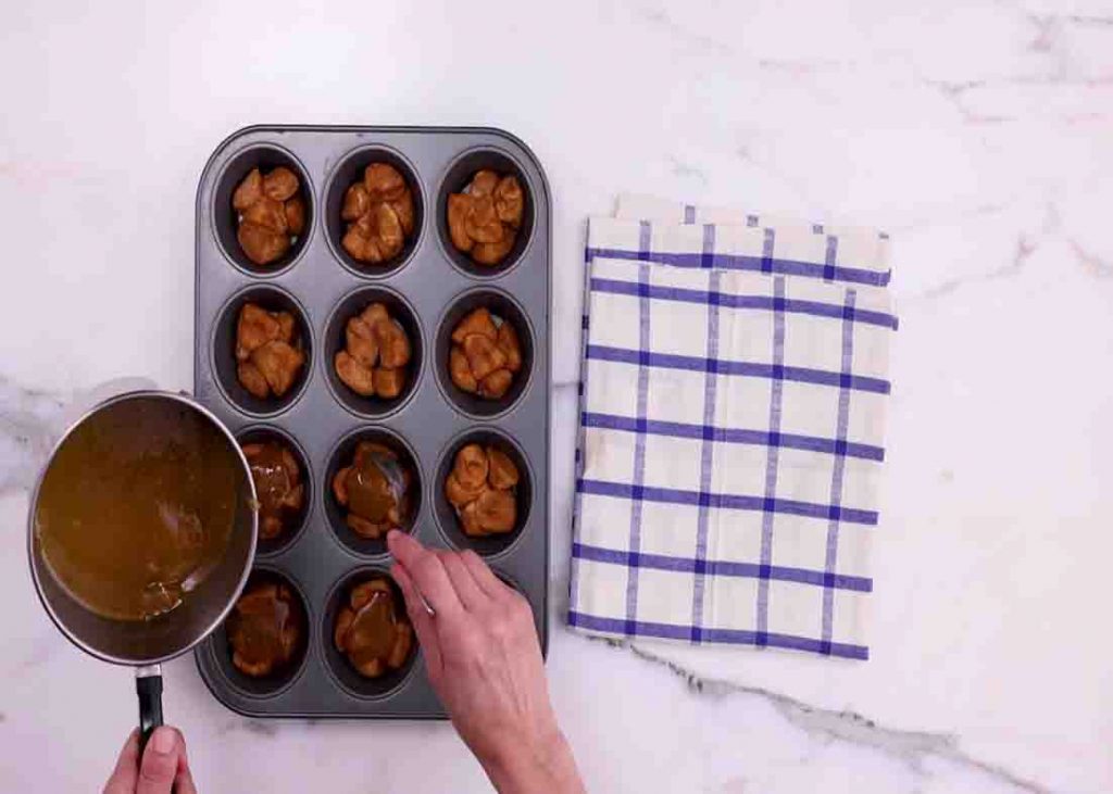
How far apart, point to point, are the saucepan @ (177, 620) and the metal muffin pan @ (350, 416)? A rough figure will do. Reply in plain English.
It comes to 15 centimeters.
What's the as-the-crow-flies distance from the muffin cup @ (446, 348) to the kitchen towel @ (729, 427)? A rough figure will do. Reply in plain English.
~18 centimeters
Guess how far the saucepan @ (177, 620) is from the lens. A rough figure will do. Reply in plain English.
That's 90 centimeters.
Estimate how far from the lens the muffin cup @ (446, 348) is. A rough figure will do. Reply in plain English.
I'd estimate 98 centimeters.
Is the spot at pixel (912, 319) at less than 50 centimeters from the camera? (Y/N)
N
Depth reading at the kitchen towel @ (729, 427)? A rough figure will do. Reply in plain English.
101 centimeters, roughly.
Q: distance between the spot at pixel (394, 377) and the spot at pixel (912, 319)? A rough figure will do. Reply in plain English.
32 centimeters
